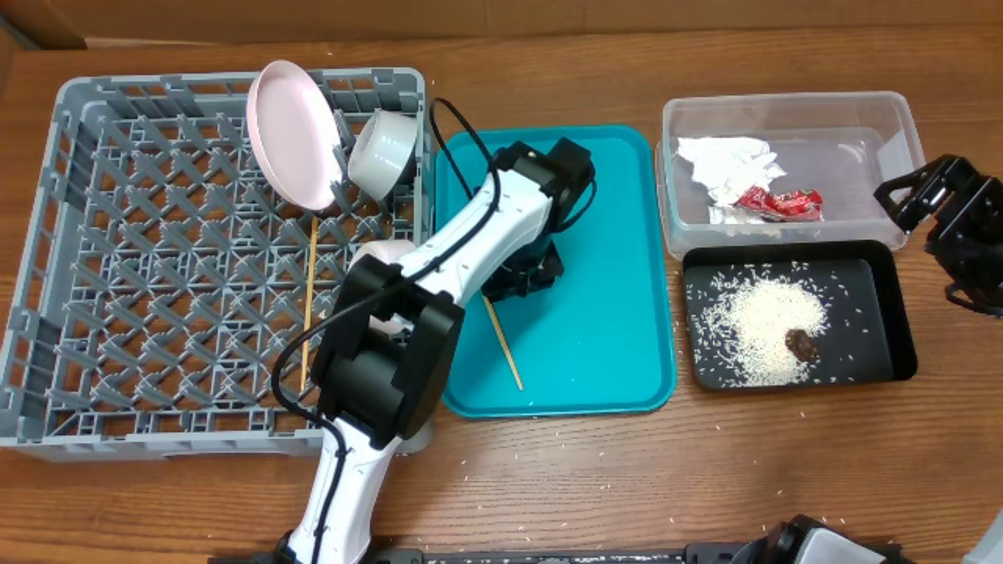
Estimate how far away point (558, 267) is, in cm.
83.7
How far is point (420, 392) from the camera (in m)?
0.524
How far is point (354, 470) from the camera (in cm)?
58.9
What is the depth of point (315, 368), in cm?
55.2
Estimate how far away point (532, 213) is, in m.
0.628
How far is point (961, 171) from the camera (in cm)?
55.8
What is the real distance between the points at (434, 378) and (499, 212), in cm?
15.8
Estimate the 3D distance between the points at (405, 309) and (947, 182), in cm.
43.4
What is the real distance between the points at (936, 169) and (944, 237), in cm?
5.5
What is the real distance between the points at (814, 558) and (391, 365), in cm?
42.1
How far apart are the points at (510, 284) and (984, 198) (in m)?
0.456
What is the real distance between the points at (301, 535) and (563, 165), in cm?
42.0
